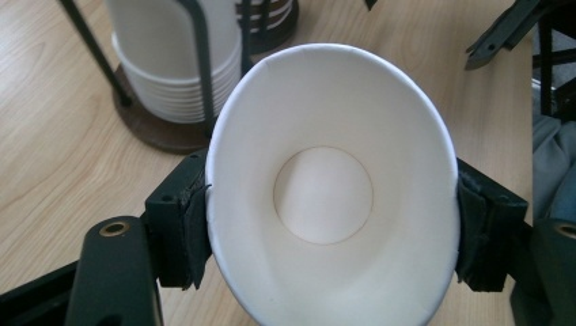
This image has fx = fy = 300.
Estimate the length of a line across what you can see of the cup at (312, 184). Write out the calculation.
Real size ≈ 6.6 cm
Edge pixels: (207, 184), (455, 184)
Size in the image = 455 - 207 = 248 px
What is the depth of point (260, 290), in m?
0.080
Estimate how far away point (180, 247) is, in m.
0.069
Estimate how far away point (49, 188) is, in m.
0.188
